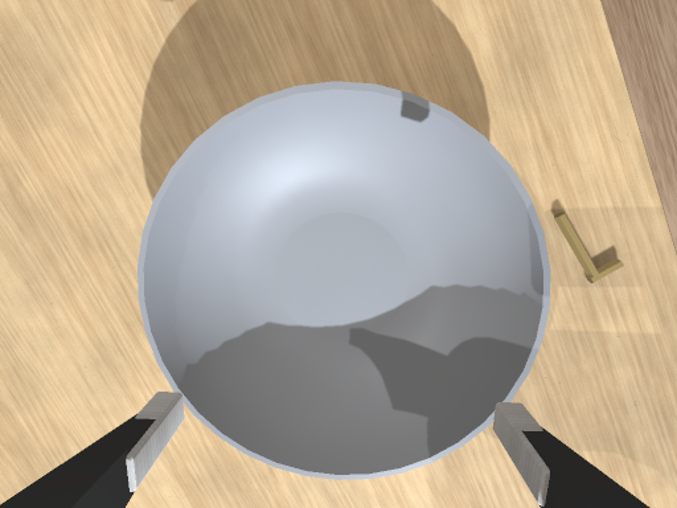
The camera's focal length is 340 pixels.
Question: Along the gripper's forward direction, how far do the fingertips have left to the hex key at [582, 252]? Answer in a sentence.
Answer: Looking down the gripper's axis, the fingertips are behind the hex key at [582, 252] by 9.3 centimetres.

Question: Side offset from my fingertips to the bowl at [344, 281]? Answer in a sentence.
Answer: The TCP must translate sideways to align with the bowl at [344, 281], by 0.2 centimetres right.

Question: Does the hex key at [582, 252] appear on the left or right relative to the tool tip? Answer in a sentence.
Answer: For alignment with the hex key at [582, 252], the direction of travel is right.

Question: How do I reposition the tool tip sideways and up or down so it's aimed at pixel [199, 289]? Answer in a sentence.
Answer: Getting the TCP in line with pixel [199, 289] takes 7.7 centimetres left and 1.2 centimetres up.

